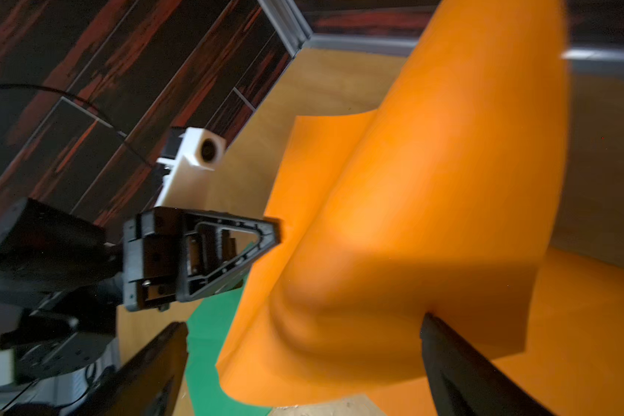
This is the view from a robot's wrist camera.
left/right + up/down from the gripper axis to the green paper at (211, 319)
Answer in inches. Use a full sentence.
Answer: Move the gripper 5.5 in to the left and 10.0 in down.
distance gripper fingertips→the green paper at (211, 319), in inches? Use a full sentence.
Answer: Measured at the fingertips, my distance to the green paper at (211, 319) is 13.9 in.
